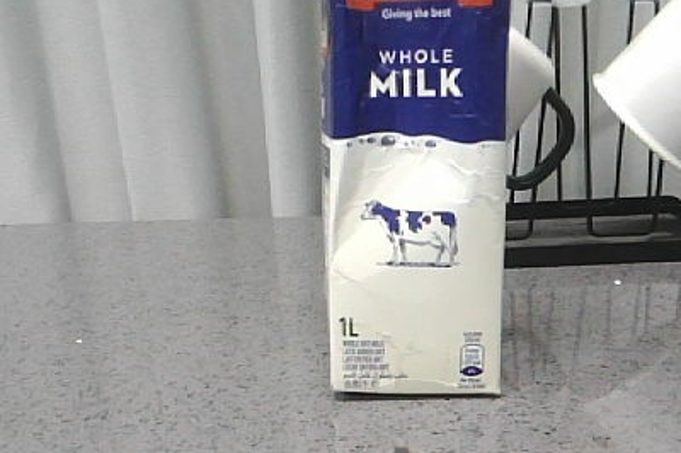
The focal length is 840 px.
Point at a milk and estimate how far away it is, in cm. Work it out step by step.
Position in the image: (412, 201)
Endpoints: (323, 184), (504, 186)
Size in pixels = √((504 − 323)² + (186 − 184)²) = 181 px
Physical size ≈ 7.1 cm
Distance = focal length × physical size / size in pixels = 840 × 7.1 / 181 = 33.0 cm
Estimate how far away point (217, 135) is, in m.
0.708
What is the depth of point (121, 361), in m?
0.427
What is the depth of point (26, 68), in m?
0.674
